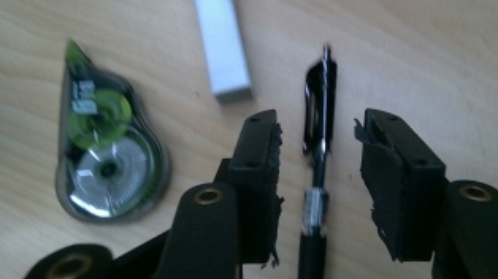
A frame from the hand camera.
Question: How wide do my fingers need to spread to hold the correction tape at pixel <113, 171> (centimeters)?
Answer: 4.6 cm

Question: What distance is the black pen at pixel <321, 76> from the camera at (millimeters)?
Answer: 184 mm

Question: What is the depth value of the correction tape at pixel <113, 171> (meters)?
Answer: 0.159 m

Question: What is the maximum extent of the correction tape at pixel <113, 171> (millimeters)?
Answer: 70 mm

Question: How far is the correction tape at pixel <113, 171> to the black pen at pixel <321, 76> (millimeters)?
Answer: 112 mm

